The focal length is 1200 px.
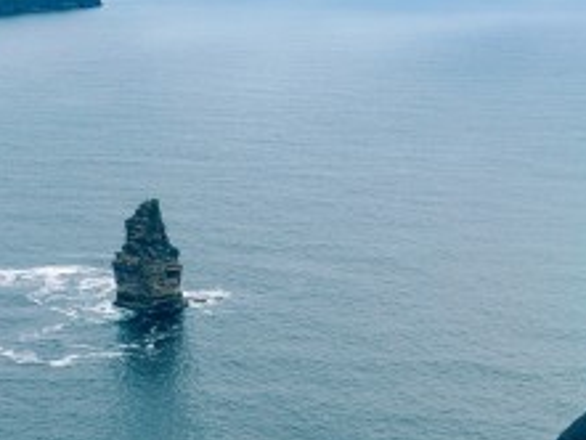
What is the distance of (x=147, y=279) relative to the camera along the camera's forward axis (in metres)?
73.4

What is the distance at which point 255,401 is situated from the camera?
58.7 metres

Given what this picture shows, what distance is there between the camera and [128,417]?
5729 centimetres

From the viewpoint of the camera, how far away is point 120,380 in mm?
62494

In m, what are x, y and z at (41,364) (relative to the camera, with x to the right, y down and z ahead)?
(-13.68, 7.96, 66.30)

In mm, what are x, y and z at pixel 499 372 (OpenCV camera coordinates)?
(10508, 7735, 59915)

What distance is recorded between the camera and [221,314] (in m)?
72.8

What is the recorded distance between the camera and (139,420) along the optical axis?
56936mm

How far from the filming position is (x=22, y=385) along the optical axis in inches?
2482

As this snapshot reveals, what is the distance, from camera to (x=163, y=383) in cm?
6193

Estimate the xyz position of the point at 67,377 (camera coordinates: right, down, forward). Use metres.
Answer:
(-11.79, 8.36, 63.73)

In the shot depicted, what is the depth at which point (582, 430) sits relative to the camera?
19.2ft
